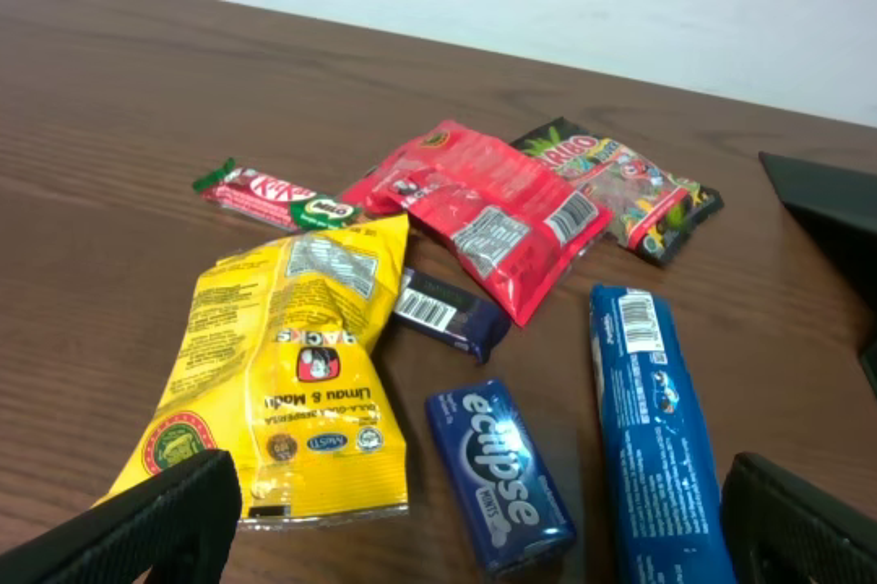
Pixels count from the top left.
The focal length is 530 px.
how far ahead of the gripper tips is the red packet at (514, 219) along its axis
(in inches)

Looks like 9.0 in.

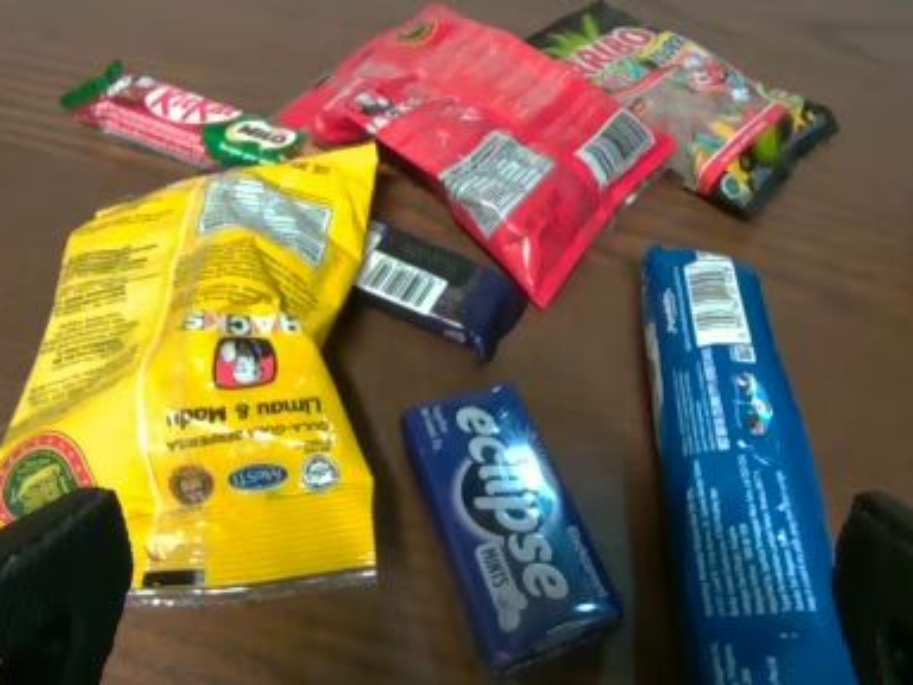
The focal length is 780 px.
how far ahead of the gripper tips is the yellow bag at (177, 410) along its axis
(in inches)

Looks like 3.7 in.

